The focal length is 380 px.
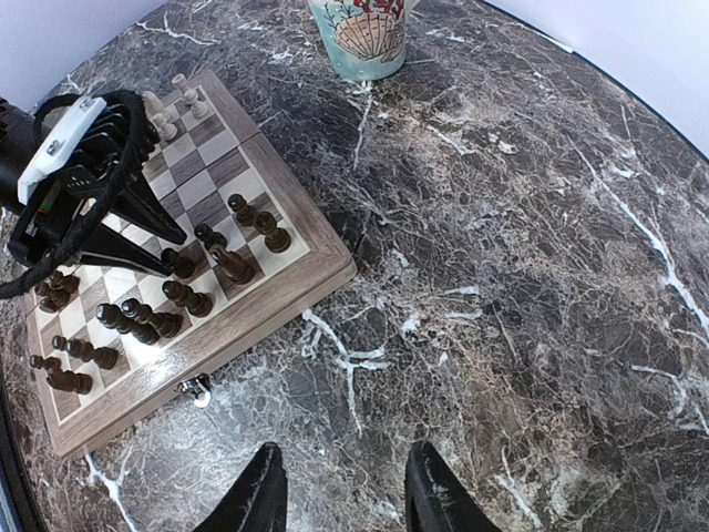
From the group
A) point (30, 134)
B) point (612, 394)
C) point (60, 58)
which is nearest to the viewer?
point (30, 134)

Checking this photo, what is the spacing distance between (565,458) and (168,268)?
284mm

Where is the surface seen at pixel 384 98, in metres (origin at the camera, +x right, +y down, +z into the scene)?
(0.037, -0.154, 0.322)

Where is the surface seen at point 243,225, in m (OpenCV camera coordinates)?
(-0.071, -0.029, 0.261)

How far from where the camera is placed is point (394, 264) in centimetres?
26.0

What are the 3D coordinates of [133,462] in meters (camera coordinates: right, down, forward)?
(-0.162, 0.150, 0.234)

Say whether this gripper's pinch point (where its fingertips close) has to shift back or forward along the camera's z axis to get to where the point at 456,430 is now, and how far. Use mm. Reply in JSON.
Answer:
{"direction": "forward", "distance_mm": 117}

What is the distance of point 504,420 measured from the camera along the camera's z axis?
207mm

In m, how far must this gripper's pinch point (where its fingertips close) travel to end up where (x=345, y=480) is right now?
0.142

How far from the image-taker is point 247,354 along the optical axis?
0.253 metres

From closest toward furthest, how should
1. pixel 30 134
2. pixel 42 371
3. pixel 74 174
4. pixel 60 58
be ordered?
pixel 74 174 < pixel 30 134 < pixel 42 371 < pixel 60 58

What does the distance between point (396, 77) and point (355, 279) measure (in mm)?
208

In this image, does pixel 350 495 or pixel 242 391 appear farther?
pixel 242 391

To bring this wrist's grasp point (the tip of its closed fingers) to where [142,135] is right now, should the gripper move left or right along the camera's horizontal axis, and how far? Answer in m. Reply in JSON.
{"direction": "left", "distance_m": 0.080}

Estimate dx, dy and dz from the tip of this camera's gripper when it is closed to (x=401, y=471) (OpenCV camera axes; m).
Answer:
(0.035, 0.072, 0.113)

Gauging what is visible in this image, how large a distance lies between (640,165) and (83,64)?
82.7 cm

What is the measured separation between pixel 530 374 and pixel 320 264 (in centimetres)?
15.2

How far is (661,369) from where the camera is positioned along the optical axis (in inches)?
7.60

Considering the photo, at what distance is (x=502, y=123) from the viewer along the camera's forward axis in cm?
29.0

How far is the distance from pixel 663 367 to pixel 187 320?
334mm

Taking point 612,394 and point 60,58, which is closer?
point 612,394

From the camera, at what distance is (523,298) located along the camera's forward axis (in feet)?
0.767

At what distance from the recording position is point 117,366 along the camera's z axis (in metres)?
0.240

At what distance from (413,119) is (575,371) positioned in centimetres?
23.6

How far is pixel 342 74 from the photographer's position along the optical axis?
1.108 ft

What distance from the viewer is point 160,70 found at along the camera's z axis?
0.425 metres
